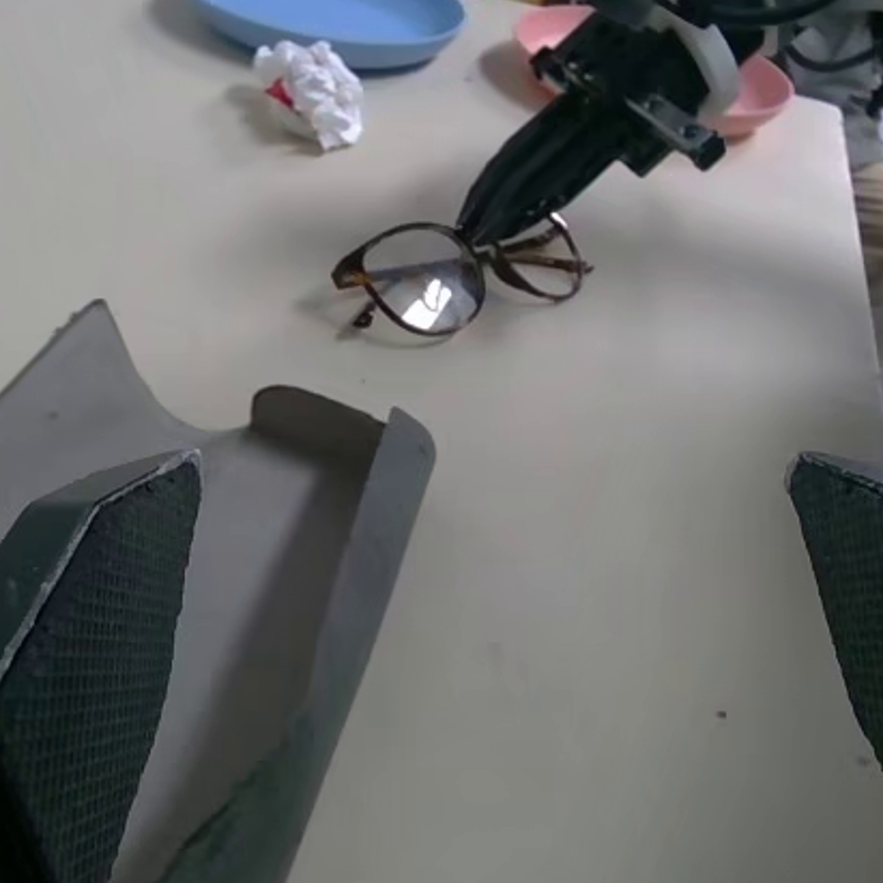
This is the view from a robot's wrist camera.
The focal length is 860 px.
The width of the white tissue is 0.05 metres.
